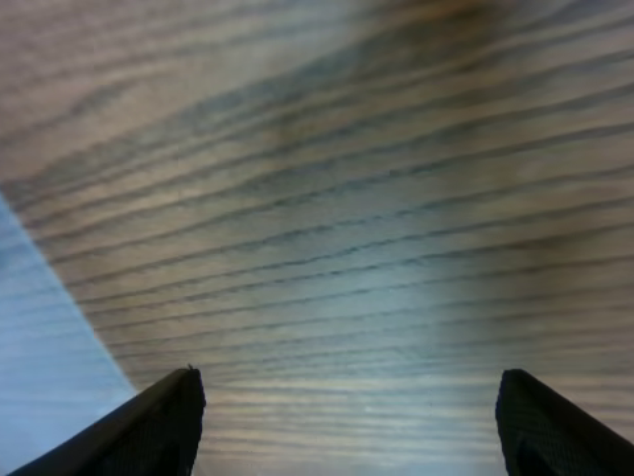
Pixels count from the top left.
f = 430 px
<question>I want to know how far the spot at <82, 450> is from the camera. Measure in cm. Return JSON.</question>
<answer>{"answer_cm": 6.2}</answer>
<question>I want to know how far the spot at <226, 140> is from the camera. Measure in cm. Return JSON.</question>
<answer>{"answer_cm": 12.6}</answer>
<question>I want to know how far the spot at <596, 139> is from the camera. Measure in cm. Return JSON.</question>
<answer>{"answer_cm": 10.6}</answer>
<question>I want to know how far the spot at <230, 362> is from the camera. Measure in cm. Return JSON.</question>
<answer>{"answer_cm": 17.3}</answer>
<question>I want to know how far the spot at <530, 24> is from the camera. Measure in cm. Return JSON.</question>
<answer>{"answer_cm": 9.7}</answer>
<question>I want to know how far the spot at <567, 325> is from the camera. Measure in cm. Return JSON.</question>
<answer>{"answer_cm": 13.5}</answer>
